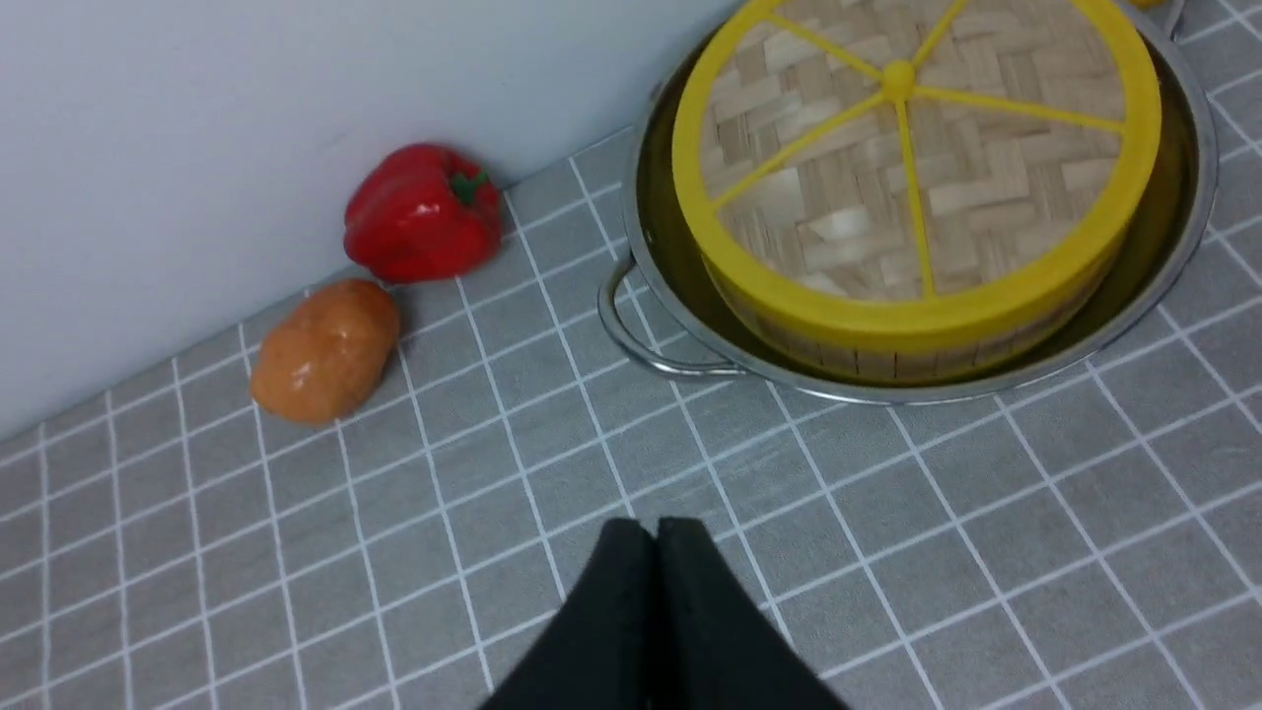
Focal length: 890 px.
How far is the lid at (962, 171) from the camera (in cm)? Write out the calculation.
True size ~ 20.3 cm
Opposite edges: (674, 171), (1150, 171)
Apparent size = 1150 - 674 = 476 px
Distance = focal length * true size / apparent size = 890 * 20.3 / 476 = 38.0 cm
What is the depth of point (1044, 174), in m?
0.374
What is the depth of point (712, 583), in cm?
9.6
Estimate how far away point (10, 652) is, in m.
0.517
